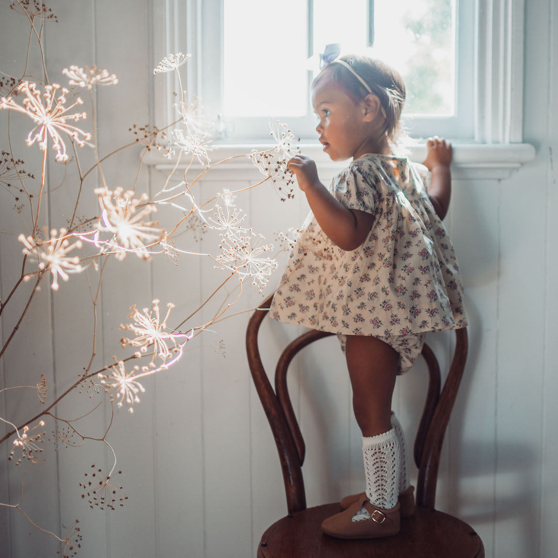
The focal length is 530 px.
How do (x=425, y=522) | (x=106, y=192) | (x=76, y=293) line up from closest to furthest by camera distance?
(x=106, y=192), (x=425, y=522), (x=76, y=293)

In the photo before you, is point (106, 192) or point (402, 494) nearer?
point (106, 192)

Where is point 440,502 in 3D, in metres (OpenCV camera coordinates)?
(0.38, 0.52, 1.23)

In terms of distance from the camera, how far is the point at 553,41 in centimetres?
116

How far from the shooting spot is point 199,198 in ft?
3.83

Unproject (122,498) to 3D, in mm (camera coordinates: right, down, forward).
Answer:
(-356, 498, 1204)

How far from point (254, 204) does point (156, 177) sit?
0.22 m

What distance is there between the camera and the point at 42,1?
1118 mm

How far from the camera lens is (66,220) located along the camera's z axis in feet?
3.85

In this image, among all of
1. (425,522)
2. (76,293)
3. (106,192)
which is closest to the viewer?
(106,192)

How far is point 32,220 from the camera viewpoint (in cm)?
114

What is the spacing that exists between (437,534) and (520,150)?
792 mm

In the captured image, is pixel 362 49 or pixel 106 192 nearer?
pixel 106 192

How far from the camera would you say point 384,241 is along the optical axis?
36.4 inches

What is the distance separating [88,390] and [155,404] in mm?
150

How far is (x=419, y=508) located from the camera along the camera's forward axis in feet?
3.49

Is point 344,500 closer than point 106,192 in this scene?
No

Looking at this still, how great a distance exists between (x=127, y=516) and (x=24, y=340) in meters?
0.47

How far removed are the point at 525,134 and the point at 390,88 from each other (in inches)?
15.1

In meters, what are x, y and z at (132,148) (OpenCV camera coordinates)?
(-0.32, -0.29, 1.17)

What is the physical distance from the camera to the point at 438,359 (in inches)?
47.7

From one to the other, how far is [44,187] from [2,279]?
0.23 m

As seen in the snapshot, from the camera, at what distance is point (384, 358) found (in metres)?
0.96
